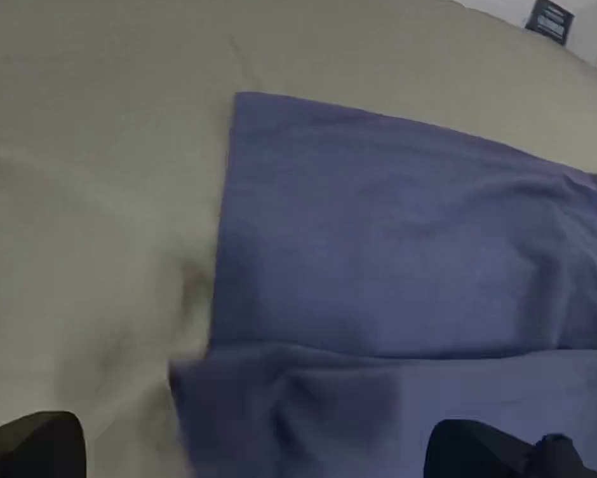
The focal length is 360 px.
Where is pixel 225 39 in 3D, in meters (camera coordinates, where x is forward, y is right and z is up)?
(0.335, -0.071, 0.210)

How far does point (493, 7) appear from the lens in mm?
809

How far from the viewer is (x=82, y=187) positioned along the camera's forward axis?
0.19 metres

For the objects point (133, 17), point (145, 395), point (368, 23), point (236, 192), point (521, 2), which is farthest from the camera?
point (521, 2)

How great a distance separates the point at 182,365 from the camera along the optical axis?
0.14 metres

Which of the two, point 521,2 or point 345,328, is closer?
point 345,328

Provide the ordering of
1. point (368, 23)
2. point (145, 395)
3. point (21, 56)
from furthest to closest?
point (368, 23) → point (21, 56) → point (145, 395)

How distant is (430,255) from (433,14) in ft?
2.01

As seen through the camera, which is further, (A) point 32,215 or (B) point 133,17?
(B) point 133,17

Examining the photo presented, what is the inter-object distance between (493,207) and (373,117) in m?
0.11

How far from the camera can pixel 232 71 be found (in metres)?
0.29

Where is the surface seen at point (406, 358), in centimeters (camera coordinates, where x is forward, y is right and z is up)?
(16.8, 5.4, -5.8)

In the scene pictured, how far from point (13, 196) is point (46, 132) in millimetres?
63

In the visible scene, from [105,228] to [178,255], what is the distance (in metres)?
0.05

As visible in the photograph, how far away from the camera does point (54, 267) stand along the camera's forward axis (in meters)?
0.16

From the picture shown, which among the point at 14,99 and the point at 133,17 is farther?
the point at 133,17

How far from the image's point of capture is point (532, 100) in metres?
0.42

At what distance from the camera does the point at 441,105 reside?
1.082ft

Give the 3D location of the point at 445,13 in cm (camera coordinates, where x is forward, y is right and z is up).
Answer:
(62.2, 31.4, 46.5)

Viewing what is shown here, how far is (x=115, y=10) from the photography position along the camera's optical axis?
1.207 ft

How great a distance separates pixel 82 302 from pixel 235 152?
0.13m

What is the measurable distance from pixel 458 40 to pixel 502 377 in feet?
1.78

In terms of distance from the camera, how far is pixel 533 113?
0.39 metres
